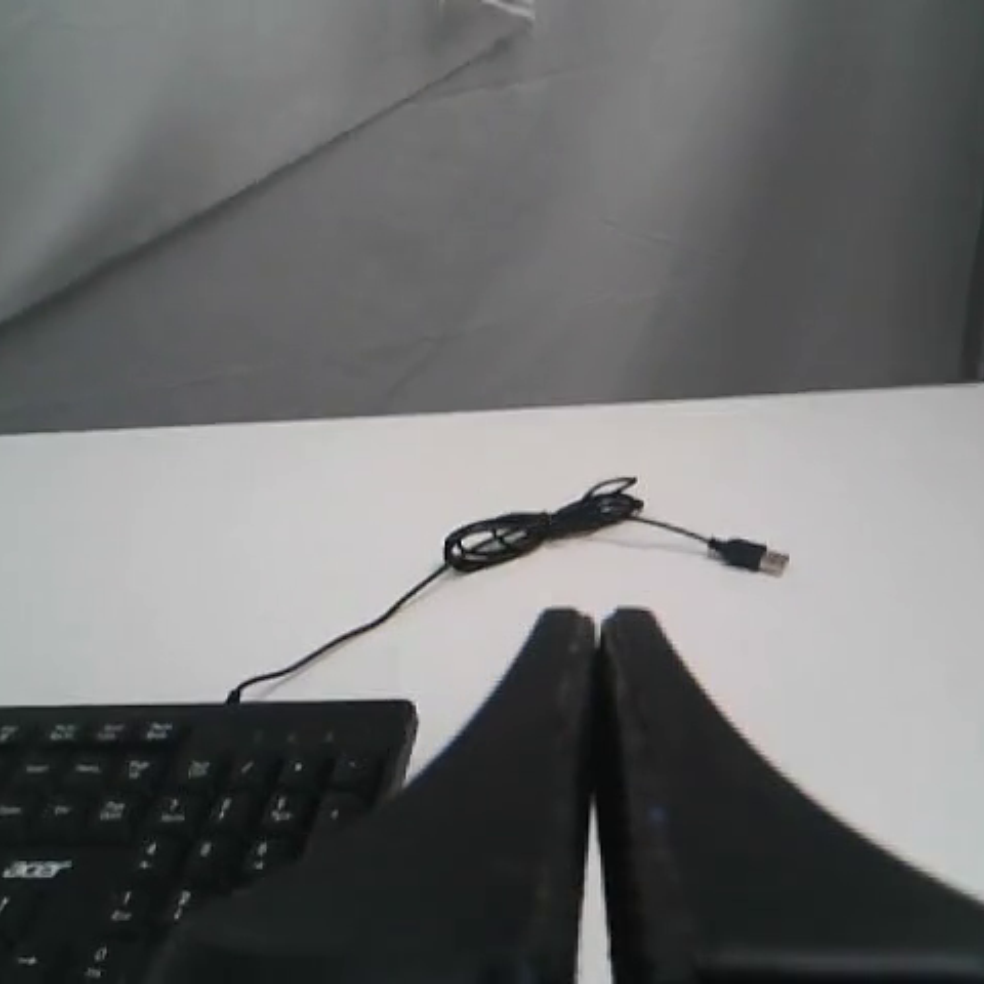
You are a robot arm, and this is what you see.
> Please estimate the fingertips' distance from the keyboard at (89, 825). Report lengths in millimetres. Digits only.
304
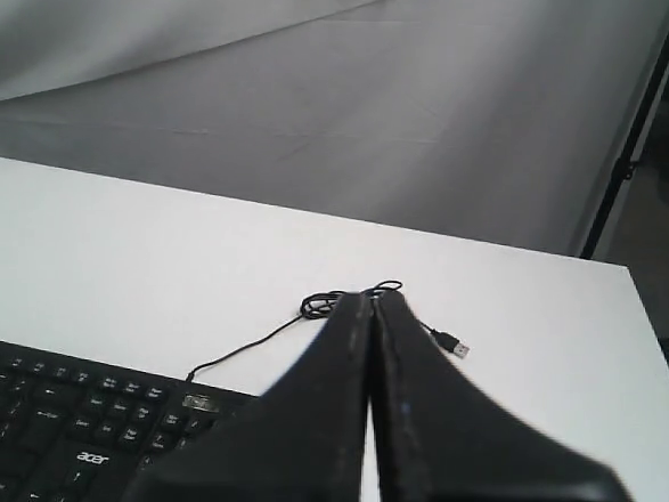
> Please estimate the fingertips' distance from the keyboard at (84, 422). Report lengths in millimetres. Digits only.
392
